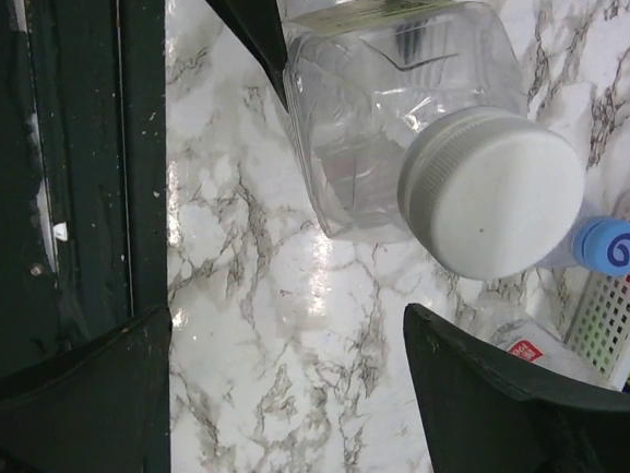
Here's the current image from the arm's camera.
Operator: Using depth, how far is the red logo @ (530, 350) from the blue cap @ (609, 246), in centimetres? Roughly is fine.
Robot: The actual distance between the red logo @ (530, 350) and the blue cap @ (609, 246) is close to 13 centimetres.
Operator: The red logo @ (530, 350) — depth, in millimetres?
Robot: The red logo @ (530, 350) is at a depth of 340 millimetres.
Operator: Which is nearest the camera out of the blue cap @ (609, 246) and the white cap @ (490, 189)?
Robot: Comparing how far the blue cap @ (609, 246) and the white cap @ (490, 189) are from the camera, the nearer is the white cap.
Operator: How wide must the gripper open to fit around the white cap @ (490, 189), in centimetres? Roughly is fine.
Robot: Measured across, the white cap @ (490, 189) comes to 4 centimetres.
